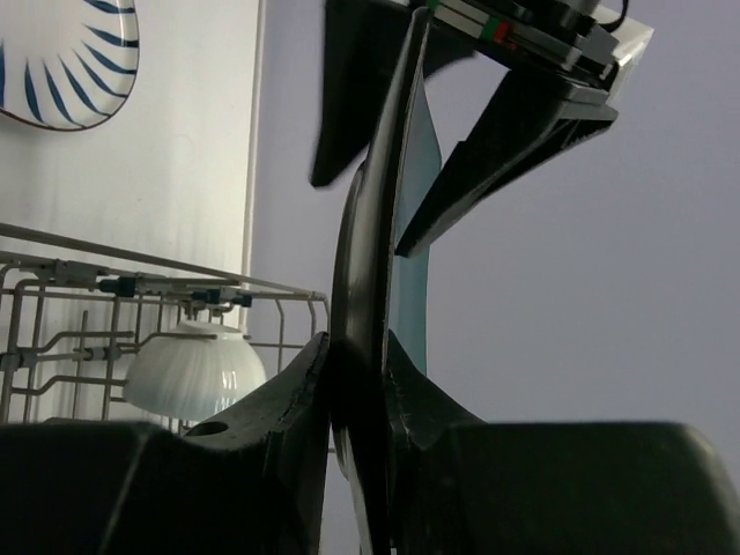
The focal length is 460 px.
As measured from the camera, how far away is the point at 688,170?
55.2 cm

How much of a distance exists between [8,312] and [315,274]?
371 millimetres

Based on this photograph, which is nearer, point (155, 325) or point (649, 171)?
point (155, 325)

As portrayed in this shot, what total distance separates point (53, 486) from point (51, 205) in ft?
1.291

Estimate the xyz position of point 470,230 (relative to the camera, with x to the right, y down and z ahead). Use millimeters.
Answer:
(128, -66, 599)

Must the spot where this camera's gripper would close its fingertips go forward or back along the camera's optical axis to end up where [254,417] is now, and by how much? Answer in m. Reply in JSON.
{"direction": "back", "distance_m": 0.071}

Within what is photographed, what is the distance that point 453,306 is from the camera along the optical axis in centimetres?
59.5

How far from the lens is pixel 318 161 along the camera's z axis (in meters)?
0.201

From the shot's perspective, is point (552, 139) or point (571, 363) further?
point (571, 363)

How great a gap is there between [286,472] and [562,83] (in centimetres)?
13.7

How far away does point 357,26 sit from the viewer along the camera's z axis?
0.558 feet

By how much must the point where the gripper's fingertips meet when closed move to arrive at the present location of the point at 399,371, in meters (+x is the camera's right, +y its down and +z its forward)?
(0.011, 0.001, -0.045)

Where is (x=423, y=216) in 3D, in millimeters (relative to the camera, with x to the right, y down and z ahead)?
(19, -24, 170)

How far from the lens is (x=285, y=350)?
0.639m

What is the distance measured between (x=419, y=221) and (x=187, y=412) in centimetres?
25.3

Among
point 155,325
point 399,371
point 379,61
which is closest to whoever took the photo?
point 399,371

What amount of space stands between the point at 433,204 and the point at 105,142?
0.355m

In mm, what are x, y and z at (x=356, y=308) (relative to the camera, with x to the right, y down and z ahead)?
(-4, 6, 108)

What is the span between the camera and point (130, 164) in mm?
426

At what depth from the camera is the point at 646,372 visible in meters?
0.543

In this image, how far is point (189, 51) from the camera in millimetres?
510

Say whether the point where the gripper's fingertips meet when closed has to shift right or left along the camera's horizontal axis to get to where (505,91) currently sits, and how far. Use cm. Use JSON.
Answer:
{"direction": "right", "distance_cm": 4.9}

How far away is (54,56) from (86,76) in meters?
0.027

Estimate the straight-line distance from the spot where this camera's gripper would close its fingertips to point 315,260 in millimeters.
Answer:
502

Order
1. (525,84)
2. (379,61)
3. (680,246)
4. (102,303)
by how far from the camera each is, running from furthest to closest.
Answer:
(680,246) > (102,303) > (379,61) > (525,84)

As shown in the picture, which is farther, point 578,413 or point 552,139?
point 578,413

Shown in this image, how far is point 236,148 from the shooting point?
0.613m
